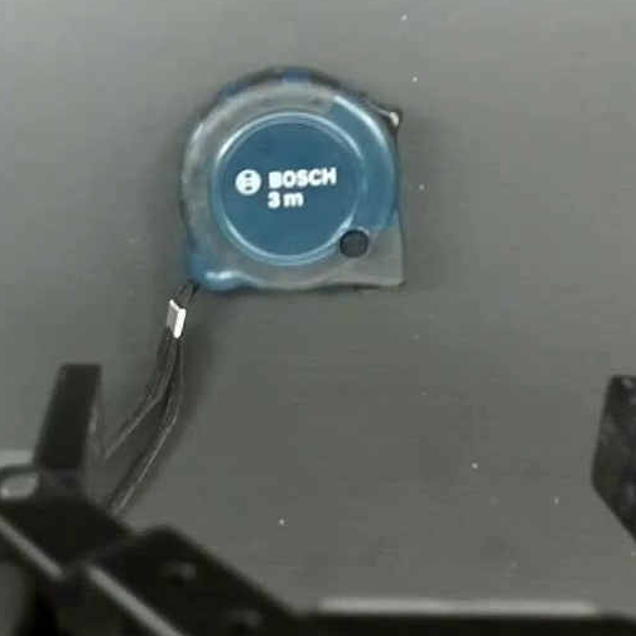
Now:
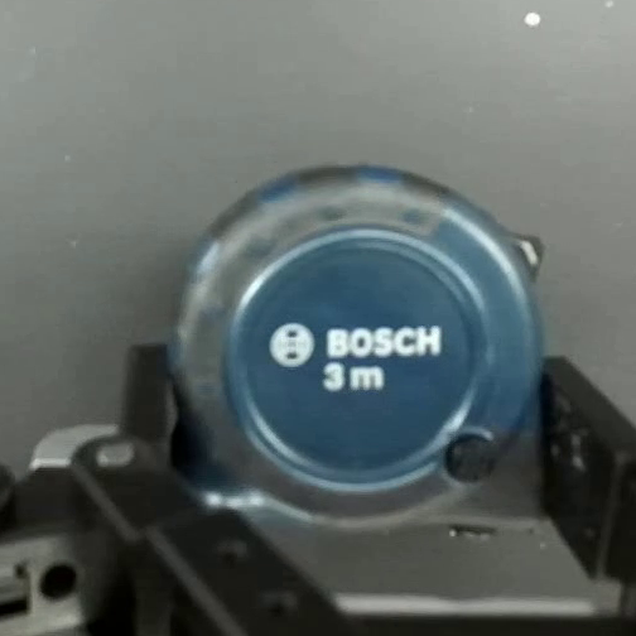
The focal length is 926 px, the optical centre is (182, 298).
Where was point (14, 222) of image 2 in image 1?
[384, 380]
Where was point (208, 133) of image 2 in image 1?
[524, 310]
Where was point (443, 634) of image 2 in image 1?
on the gripper
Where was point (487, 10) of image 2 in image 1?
out of view
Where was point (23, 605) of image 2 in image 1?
on the gripper
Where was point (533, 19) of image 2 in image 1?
out of view
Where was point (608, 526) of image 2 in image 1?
on the gripper
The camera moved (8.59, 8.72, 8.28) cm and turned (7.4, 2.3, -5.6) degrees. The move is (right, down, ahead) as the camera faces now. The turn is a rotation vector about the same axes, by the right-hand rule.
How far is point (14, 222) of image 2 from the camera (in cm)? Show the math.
Match in image 1: (384, 380)
Lens distortion: small
With the camera's turn undone = (384, 380) rotated by (-7.4, -2.3, 5.6) degrees = (334, 519)
Shift in x = 334 - 14 = 320 px
Pixels from centre = 334 - 182 = 152 px
Depth = (focal length * move right - pixels from centre * move ahead) / shift = (926 * 8.59 - 152 * 8.28) / 320 = (7954.34 - 1258.56) / 320 = 6695.78 / 320 = 20.9 cm
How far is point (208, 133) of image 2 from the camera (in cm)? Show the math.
Match in image 1: (524, 310)
Lens distortion: small
With the camera's turn undone = (524, 310) rotated by (-7.4, -2.3, 5.6) degrees = (478, 461)
Shift in y = 461 - 133 = 328 px
Pixels from centre = 461 - 298 = 163 px
Depth = (focal length * move down - pixels from centre * move ahead) / shift = (926 * 8.72 - 163 * 8.28) / 328 = (8074.72 - 1349.64) / 328 = 6725.08 / 328 = 20.5 cm
